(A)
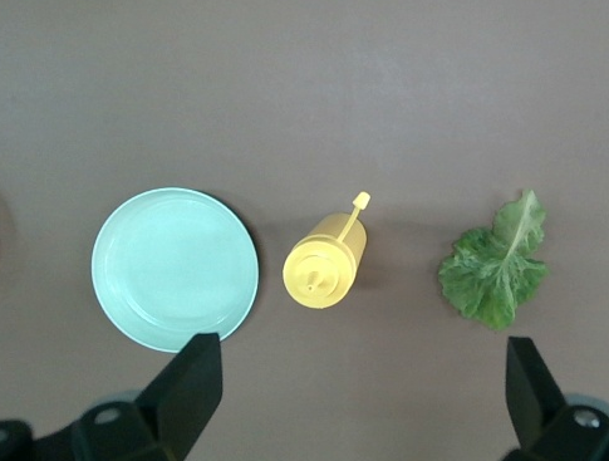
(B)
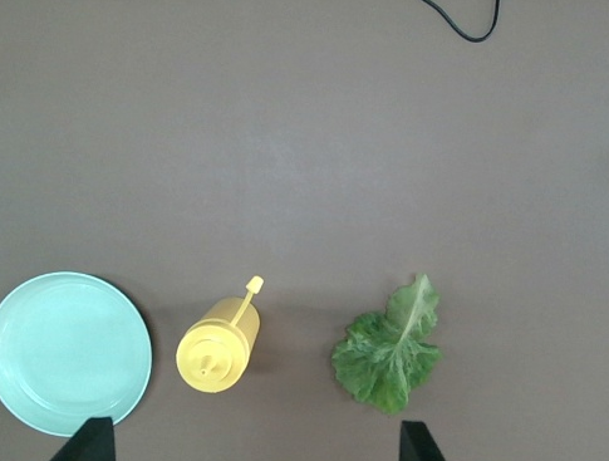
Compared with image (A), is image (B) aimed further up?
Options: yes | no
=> yes
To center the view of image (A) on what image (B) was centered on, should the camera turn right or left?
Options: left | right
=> right
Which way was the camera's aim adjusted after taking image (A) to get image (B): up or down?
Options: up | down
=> up
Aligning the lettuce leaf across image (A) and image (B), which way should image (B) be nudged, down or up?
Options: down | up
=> up
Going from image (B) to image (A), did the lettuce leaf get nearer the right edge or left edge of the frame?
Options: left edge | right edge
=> right edge
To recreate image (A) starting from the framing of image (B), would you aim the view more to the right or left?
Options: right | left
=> left
